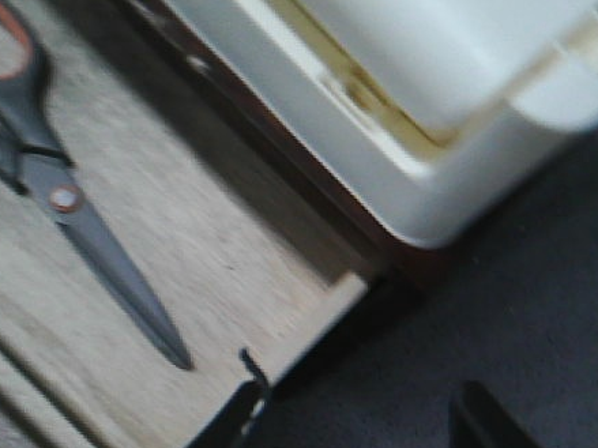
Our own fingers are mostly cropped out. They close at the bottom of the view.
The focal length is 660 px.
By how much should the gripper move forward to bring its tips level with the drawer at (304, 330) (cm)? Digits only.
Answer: 10.4
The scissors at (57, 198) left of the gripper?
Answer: yes
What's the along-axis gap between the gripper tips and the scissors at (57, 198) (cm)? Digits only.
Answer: 14.9
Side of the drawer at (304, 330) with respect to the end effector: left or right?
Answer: left
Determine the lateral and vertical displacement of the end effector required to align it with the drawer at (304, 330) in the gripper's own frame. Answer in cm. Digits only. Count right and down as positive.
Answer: (-2.4, 3.5)
